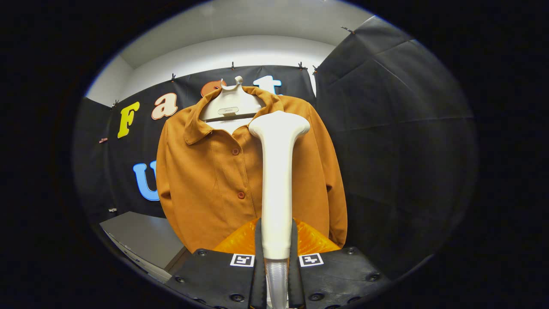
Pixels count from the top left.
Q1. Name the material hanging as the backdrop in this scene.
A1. Black fabric

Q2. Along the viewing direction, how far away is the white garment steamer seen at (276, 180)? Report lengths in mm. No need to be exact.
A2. roughly 130mm

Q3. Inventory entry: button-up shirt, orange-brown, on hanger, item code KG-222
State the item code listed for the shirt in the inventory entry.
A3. KG-222

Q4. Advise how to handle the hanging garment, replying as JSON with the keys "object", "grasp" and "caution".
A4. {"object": "orange-brown shirt", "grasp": "lift it by the hanger, or pinch the fabric gently at the hem", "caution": "avoid pulling on the buttons or stretching the collar"}

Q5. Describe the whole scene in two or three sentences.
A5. A fisheye view shows an orange-brown button-up shirt on a hanger in front of black fabric. A gripper at the bottom holds a white, wide-topped handheld tool upright in front of the shirt. Colorful letters are fixed to the black backdrop behind it.

